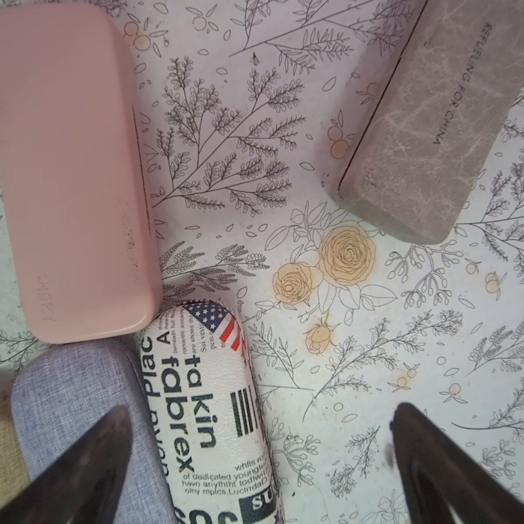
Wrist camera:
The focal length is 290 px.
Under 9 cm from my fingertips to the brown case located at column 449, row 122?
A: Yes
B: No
B
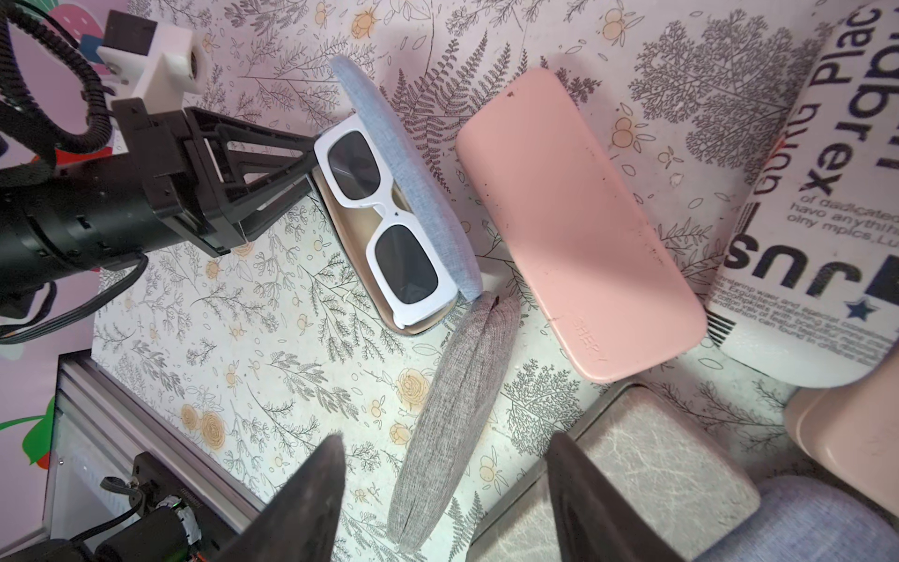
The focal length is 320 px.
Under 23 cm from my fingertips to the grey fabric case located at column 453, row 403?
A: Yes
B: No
A
